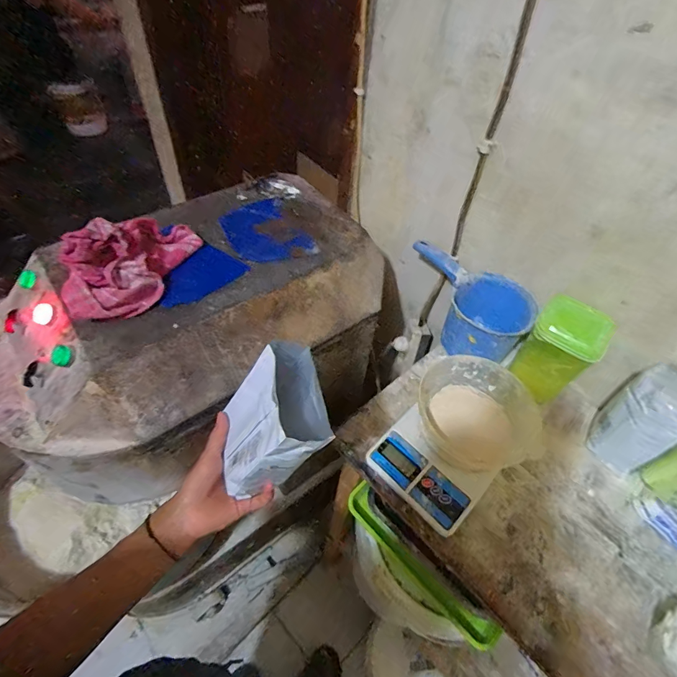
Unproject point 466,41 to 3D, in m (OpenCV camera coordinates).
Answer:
(0.175, -0.407, 0.539)

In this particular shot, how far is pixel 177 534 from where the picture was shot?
421mm

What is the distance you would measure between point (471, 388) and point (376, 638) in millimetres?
761

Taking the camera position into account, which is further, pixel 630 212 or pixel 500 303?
pixel 500 303

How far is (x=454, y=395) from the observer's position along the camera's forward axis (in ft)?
2.058

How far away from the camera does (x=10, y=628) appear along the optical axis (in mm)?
357

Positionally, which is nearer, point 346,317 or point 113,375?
point 113,375

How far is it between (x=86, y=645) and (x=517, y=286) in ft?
2.362

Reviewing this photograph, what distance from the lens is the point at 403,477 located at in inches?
22.04

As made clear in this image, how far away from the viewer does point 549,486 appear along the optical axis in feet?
1.921

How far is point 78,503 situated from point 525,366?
932 millimetres

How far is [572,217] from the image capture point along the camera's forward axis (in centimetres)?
56.1

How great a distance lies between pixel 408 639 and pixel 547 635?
2.074 feet

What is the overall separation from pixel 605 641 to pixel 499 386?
33.1 cm

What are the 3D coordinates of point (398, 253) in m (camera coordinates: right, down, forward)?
(0.132, -0.187, 0.868)

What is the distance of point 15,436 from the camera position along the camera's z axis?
1.666ft

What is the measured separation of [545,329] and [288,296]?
1.266 feet

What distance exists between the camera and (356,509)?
0.678 meters

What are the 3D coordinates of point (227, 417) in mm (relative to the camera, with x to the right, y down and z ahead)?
(-133, 94, 469)

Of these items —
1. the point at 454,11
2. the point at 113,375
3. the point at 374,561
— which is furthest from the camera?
the point at 374,561

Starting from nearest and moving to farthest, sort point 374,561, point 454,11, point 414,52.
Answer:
point 454,11 < point 414,52 < point 374,561

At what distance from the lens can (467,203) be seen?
26.18 inches
